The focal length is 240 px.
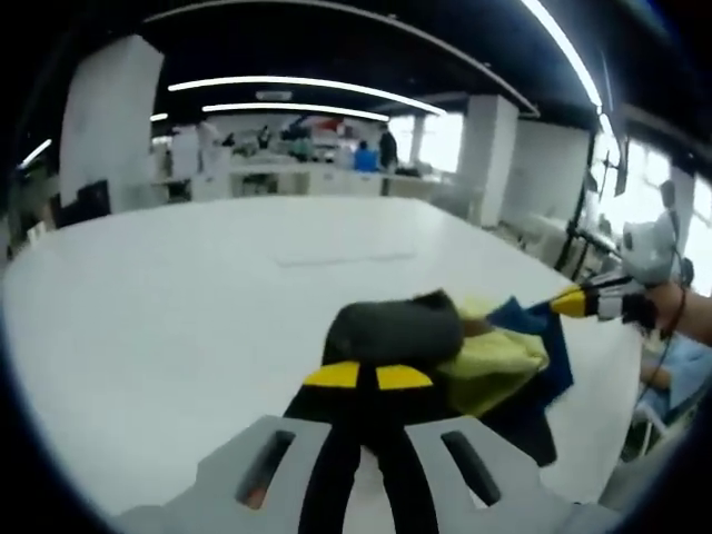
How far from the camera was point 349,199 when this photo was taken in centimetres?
97.0

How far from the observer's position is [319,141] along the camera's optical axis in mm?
5260

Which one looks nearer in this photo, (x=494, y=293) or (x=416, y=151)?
(x=494, y=293)

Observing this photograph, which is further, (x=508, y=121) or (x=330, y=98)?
(x=330, y=98)

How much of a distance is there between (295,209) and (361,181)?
1.778 m

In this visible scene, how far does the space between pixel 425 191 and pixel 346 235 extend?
8.986ft

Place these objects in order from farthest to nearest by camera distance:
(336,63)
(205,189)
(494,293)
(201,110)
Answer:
(201,110)
(336,63)
(205,189)
(494,293)

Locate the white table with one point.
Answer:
[167,312]

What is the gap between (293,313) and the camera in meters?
0.302

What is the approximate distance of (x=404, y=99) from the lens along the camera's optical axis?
4421mm

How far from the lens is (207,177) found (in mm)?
1683

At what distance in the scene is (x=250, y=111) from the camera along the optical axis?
4560mm

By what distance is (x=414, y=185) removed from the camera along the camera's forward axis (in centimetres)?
319.1

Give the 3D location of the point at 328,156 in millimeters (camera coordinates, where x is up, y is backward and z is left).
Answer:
(2469, -5145, 847)

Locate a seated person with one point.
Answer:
[673,373]

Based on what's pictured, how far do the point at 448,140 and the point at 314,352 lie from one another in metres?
5.564

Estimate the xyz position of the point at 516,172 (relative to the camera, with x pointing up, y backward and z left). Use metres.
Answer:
(1.833, -3.926, -3.158)

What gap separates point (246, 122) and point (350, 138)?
2.750 m

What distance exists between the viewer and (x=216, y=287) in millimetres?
320
